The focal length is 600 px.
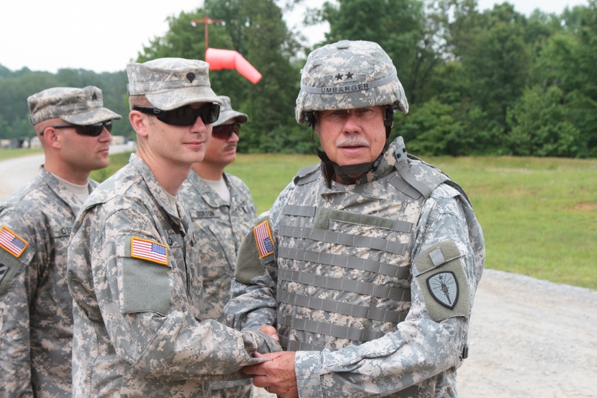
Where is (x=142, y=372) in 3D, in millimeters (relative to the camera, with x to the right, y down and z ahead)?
(-551, 614, 2124)

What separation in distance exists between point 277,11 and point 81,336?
5723 cm

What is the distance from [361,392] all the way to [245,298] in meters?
0.82

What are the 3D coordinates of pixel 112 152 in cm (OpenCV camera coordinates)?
(-1571, -393, 5094)

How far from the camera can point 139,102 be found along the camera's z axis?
244cm

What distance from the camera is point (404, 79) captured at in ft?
163

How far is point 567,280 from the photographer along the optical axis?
9.18 meters

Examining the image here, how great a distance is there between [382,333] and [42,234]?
5.87 ft

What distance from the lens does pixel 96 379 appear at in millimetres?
2249

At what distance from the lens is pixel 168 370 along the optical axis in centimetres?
206

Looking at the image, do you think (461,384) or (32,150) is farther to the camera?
(32,150)

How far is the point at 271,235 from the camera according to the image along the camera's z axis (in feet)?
8.97

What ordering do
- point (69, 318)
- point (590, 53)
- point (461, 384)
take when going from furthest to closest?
point (590, 53)
point (461, 384)
point (69, 318)

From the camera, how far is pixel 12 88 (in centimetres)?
6196

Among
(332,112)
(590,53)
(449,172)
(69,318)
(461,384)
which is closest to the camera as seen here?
(332,112)

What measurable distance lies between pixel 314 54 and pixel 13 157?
131ft

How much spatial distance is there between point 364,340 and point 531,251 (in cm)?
991

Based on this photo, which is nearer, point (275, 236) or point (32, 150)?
point (275, 236)

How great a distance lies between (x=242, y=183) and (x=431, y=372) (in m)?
2.81

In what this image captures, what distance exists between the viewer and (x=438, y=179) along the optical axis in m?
2.38

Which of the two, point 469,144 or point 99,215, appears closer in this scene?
point 99,215

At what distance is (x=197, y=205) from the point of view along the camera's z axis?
12.9 feet

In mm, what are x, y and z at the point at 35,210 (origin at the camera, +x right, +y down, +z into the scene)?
(-1326, 59, 3049)
